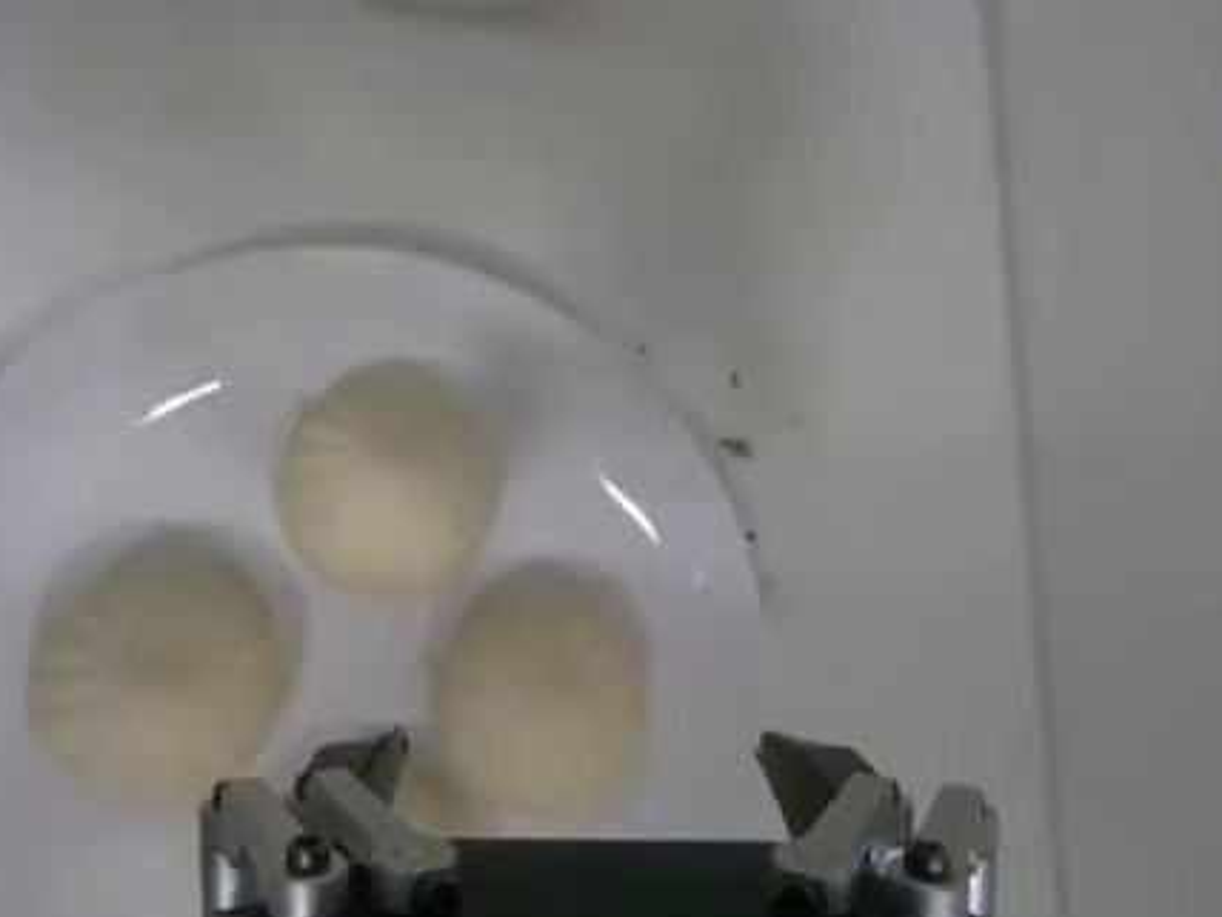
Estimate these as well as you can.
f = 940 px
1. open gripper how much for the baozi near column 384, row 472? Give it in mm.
80 mm.
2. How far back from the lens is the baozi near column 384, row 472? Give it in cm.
33 cm.
